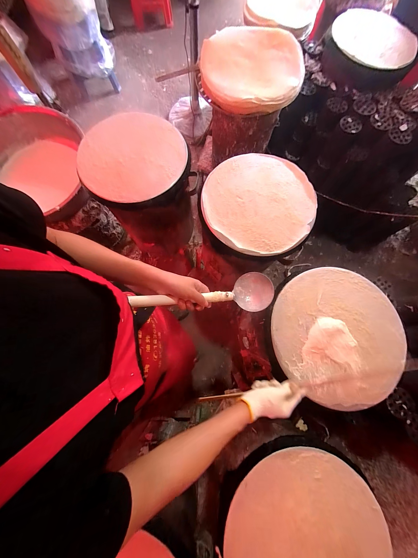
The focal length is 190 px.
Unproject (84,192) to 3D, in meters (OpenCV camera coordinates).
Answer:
(-0.574, -0.399, 0.871)

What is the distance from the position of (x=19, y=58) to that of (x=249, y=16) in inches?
46.38

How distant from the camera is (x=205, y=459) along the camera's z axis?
33.3 centimetres

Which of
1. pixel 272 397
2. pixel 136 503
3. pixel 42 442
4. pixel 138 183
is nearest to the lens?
pixel 42 442

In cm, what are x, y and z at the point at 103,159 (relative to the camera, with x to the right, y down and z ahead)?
(-35.6, -40.5, 64.0)

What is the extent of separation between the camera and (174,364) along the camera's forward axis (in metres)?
0.591

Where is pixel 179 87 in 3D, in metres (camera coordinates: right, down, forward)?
(-0.279, -1.802, 1.778)

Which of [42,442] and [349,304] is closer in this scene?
[42,442]

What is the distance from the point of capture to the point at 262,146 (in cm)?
89.6

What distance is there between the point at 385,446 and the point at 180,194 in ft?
4.837

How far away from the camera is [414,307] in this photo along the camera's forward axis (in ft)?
2.237

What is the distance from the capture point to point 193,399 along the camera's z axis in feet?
3.936

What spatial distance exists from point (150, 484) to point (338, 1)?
290.0 centimetres

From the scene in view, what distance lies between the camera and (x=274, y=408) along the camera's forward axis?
40.5 centimetres

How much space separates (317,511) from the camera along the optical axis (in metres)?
0.429

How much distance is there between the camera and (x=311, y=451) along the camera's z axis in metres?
0.467

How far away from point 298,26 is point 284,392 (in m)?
1.766

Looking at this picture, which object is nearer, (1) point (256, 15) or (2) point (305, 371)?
(2) point (305, 371)

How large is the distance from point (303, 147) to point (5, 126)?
143.3 cm

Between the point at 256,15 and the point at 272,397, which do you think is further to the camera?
the point at 256,15

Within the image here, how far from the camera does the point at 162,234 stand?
883 millimetres

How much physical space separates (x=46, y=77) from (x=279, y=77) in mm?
2236

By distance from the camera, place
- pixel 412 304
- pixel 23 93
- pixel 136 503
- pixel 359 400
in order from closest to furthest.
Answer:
1. pixel 136 503
2. pixel 359 400
3. pixel 412 304
4. pixel 23 93
